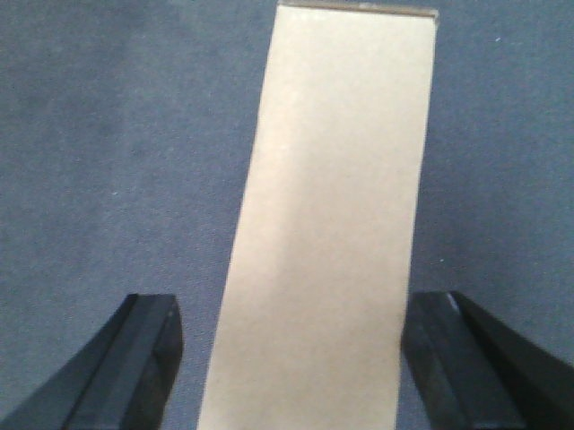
In this photo, of the point at x=501, y=196 and the point at x=243, y=55, the one closer to the camera is the point at x=501, y=196.
The point at x=472, y=307 appears at a camera distance of 0.101 meters.
Comparing how far the point at x=341, y=308 and the point at x=142, y=253 are from the camera, the farther is the point at x=142, y=253.
